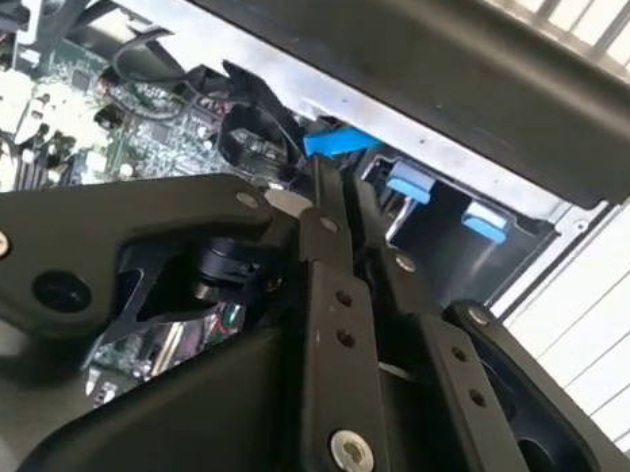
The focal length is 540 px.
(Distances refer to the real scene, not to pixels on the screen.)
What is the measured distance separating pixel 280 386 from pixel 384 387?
2.0 cm

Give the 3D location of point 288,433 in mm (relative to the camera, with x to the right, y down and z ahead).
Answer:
(-3, 25, 70)

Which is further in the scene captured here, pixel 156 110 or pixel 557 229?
pixel 156 110

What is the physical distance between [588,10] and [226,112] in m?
0.218

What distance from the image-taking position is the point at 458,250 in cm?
25.5

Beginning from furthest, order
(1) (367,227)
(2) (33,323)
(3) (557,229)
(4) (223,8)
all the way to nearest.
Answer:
(3) (557,229)
(4) (223,8)
(1) (367,227)
(2) (33,323)

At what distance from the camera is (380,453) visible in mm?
68

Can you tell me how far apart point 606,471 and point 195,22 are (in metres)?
0.152

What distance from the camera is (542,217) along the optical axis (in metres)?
0.179

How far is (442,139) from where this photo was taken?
6.64 inches

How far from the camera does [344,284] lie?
0.321 ft

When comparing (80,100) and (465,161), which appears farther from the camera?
(80,100)

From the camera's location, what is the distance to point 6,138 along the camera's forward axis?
0.379 meters

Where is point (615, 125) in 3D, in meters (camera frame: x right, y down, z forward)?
(0.092, -0.034, 0.160)

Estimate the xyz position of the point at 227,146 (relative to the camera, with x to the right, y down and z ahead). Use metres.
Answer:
(-0.056, -0.058, 0.344)

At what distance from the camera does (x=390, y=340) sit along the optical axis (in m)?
0.109

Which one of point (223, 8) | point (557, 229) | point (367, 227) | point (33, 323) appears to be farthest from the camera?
point (557, 229)

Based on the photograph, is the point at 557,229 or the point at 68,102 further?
the point at 68,102

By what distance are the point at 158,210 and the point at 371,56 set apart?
0.300ft

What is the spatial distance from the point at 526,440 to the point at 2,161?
0.405m

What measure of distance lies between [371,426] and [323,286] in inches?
1.12

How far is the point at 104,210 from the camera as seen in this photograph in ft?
0.286

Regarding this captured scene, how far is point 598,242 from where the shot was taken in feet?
1.219
